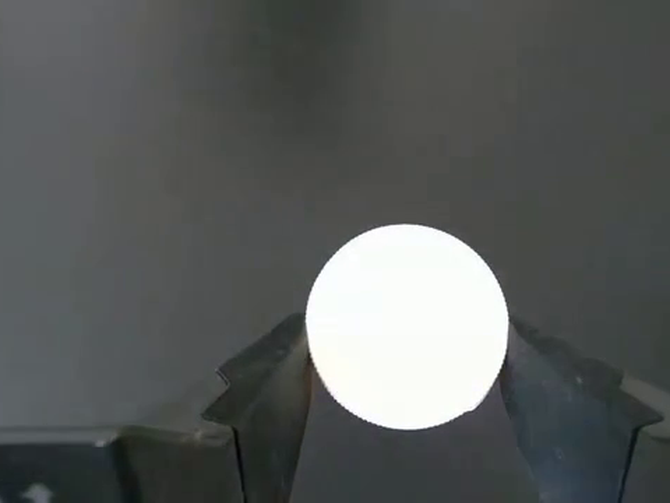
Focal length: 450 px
**Question:** How far from the camera would you say point column 499, row 236 is? [meters] Round it. Just the number.
**Answer:** 0.31

**Question:** Figure out whether point column 538, row 48 or point column 34, row 85 is nearer the camera.
**Answer:** point column 538, row 48

**Question:** What distance is there between point column 538, row 48 and point column 119, row 232? [meters] Round it. Just the number.
**Answer:** 0.36

**Question:** Depth estimate for point column 67, row 266, please. [meters] Round it. Just the number.
**Answer:** 0.35

**Question:** depth of point column 553, row 239
[meters] Round it. Just the number.
**Answer:** 0.30

**Question:** Measure point column 141, row 37 to point column 499, row 236, straight line. [meters] Round it. Just the number.
**Answer:** 0.36

**Question:** am i right that point column 119, row 232 is further from camera than point column 141, row 37
(Y/N)
**Answer:** N

